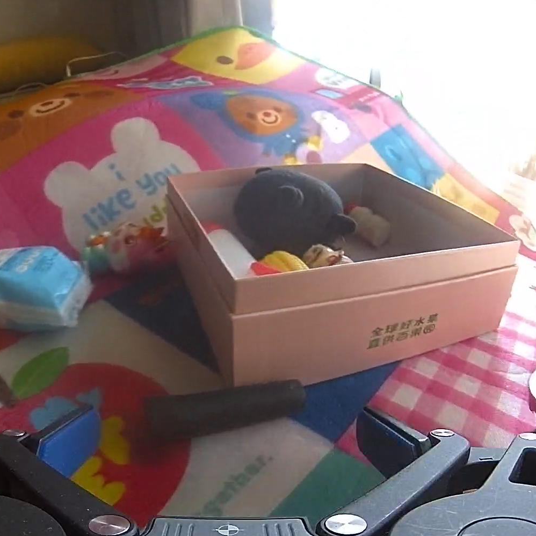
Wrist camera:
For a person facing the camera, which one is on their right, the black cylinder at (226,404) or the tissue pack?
the tissue pack

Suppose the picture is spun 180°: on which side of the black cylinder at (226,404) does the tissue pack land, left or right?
right

